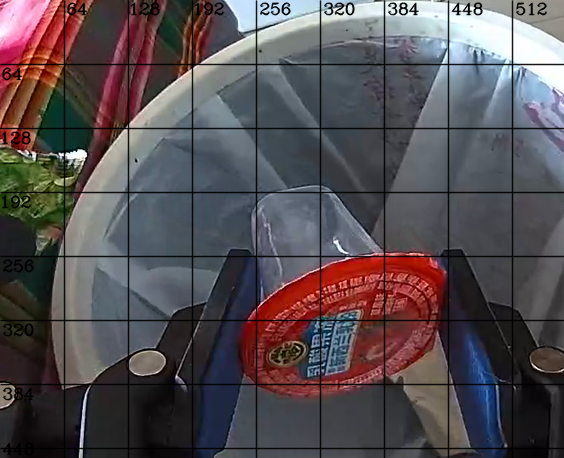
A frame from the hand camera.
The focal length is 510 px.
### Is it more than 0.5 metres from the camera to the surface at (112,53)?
no

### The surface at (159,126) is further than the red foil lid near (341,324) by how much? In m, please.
0.147 metres

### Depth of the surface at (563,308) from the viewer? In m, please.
0.220 metres

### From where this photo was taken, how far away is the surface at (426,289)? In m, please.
0.102 metres

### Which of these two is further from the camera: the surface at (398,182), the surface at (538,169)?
the surface at (398,182)

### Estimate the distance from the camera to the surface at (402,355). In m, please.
0.113 metres

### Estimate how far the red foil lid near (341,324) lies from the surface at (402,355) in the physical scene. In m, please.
0.021 metres

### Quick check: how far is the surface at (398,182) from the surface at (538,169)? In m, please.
0.092 metres

